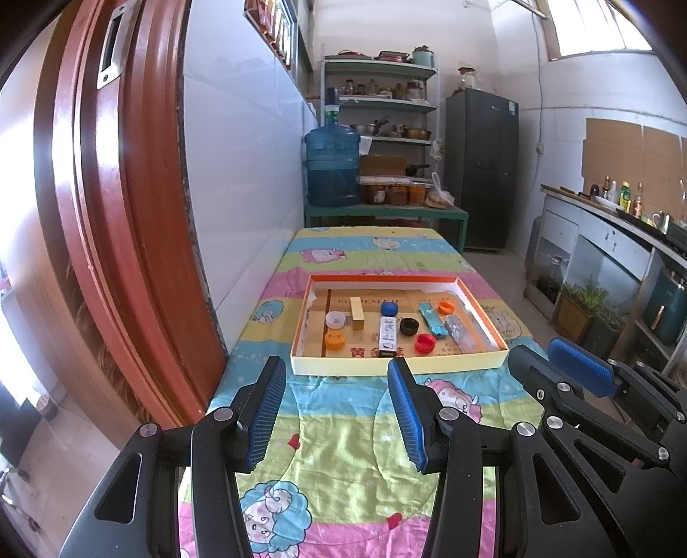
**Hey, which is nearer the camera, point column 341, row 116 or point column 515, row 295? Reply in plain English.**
Point column 515, row 295 sits closer.

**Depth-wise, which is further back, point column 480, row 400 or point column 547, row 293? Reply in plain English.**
Point column 547, row 293, by depth.

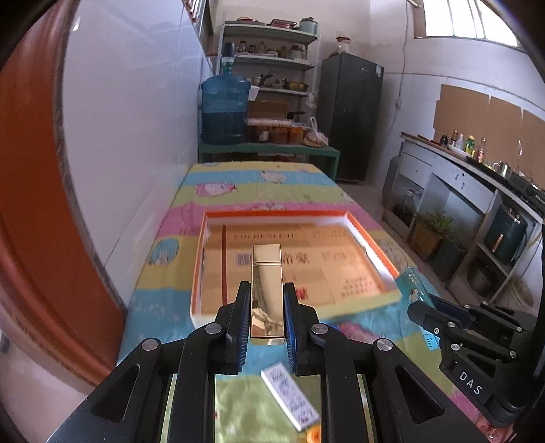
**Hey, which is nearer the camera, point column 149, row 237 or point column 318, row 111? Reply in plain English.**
Point column 149, row 237 sits closer.

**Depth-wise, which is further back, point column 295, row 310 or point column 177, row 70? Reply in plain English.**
Point column 177, row 70, by depth.

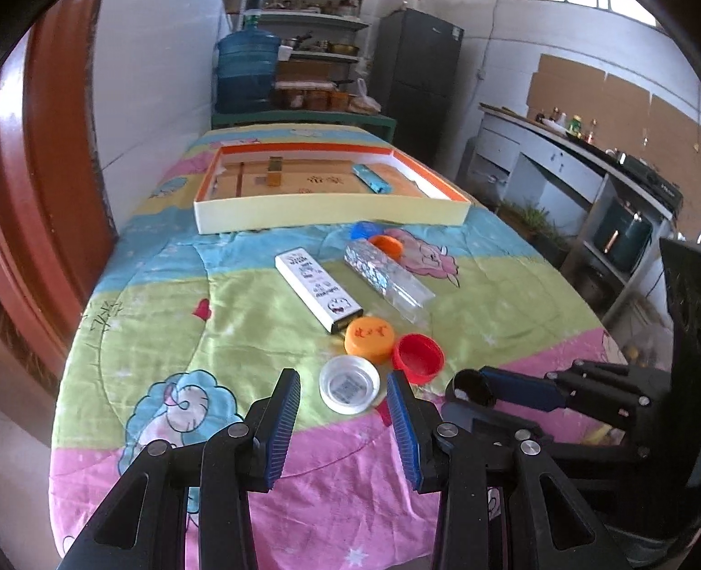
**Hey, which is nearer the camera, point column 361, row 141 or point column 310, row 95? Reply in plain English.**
Point column 361, row 141 sits closer.

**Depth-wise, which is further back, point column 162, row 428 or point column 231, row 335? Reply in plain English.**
Point column 231, row 335, by depth.

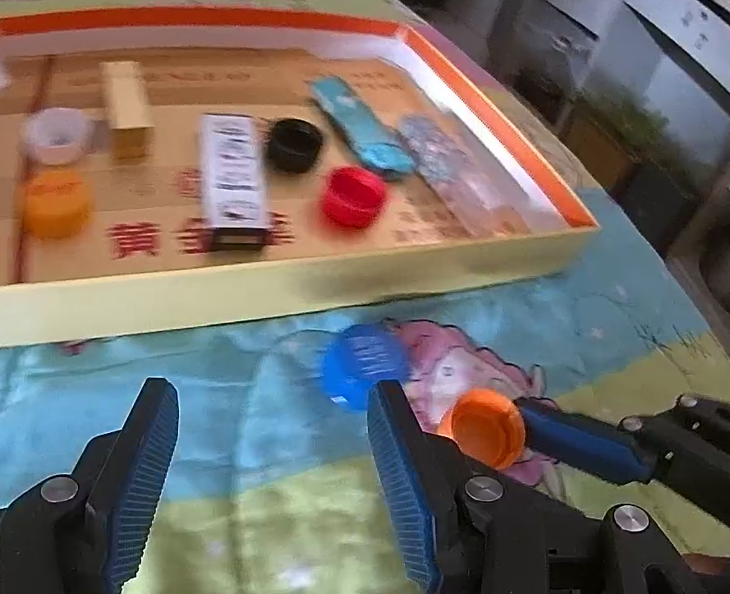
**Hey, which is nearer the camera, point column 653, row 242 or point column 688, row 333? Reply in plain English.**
Point column 688, row 333 sits closer.

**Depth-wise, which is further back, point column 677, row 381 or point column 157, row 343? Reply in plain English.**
Point column 677, row 381, by depth.

